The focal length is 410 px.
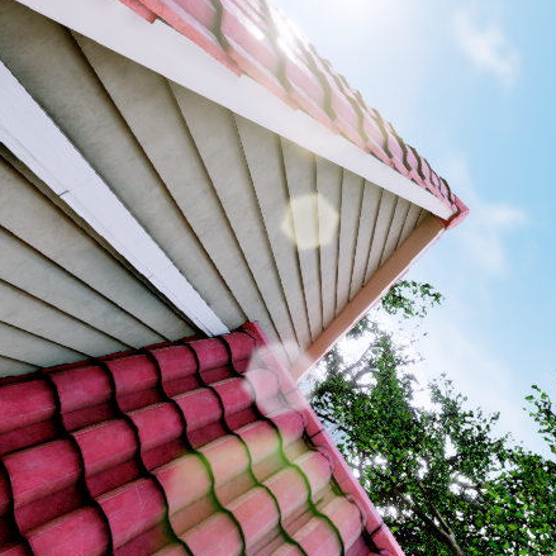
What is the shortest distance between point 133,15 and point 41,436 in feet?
9.06

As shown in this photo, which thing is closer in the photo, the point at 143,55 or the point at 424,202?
the point at 143,55

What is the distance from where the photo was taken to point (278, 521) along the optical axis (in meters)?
3.36

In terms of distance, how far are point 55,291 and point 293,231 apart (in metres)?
1.90

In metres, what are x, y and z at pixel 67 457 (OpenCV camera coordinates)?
(-1.42, 1.23, 2.81)

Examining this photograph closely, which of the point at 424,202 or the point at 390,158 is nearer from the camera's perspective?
the point at 390,158

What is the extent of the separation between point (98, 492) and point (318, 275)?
9.97 feet

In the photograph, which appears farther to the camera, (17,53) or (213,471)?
(213,471)

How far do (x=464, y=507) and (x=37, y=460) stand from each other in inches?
466

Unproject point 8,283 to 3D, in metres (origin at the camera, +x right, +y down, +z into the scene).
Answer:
(-1.49, 0.03, 2.33)

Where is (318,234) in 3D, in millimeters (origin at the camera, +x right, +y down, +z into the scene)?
(406, -418, 3946)

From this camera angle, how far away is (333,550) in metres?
3.40

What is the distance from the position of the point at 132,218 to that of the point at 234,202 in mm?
732

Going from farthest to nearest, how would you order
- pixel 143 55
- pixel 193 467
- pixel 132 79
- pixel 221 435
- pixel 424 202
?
1. pixel 424 202
2. pixel 221 435
3. pixel 193 467
4. pixel 132 79
5. pixel 143 55

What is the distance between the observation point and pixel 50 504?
2649mm

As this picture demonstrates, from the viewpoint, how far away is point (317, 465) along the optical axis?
12.8 ft

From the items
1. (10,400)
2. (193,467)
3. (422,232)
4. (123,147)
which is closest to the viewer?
(123,147)

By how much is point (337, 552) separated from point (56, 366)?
2.82 meters

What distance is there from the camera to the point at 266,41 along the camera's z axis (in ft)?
6.26

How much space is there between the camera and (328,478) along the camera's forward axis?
3935 millimetres

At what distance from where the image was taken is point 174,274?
3013mm

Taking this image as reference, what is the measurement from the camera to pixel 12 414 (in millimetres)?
2812

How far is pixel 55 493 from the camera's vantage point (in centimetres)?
270
